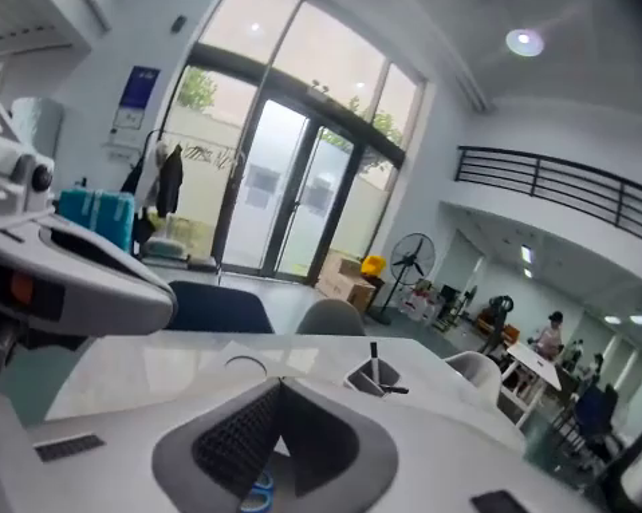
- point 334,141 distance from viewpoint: 2.8 m
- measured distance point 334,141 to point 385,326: 2.8 m
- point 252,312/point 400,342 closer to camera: Point 252,312
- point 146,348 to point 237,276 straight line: 2.4 m
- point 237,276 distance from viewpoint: 2.6 m
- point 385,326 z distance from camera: 2.9 m
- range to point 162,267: 1.9 m
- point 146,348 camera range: 0.3 m
